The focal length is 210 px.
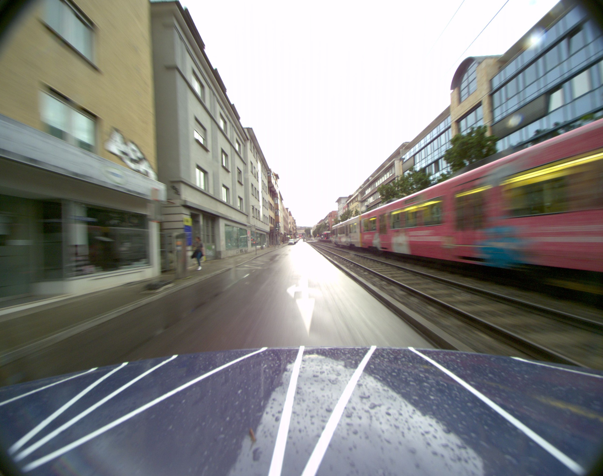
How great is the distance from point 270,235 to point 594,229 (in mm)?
45774

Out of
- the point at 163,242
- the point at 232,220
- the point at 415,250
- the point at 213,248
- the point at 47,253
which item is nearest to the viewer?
the point at 47,253

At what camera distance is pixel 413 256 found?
10310 millimetres

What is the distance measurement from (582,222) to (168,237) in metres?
14.0

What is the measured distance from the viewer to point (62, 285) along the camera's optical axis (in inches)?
216

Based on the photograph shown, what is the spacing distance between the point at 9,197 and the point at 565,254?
11869 millimetres

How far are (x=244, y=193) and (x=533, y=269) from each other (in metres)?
23.0

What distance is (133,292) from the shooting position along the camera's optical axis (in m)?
6.64

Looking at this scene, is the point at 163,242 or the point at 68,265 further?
the point at 163,242

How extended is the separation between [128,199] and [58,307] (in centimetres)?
397

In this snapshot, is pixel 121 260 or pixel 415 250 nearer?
pixel 121 260

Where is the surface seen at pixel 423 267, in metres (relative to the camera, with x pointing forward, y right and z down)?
(10.18, 5.82, 1.32)

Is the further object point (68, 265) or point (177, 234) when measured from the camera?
point (177, 234)

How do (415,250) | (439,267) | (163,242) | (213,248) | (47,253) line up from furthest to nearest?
(213,248) > (163,242) > (415,250) > (439,267) > (47,253)

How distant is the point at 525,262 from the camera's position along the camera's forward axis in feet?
16.6

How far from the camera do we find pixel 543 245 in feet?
15.3

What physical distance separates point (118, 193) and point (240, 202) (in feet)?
55.4

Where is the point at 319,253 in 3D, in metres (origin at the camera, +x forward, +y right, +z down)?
(21.11, 1.65, 1.34)

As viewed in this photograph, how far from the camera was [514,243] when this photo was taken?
528 centimetres

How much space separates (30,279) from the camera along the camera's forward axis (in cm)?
545

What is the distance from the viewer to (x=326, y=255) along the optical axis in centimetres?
1833

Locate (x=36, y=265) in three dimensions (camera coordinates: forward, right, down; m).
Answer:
(5.56, -6.99, 0.66)

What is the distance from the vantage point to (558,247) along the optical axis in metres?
4.39
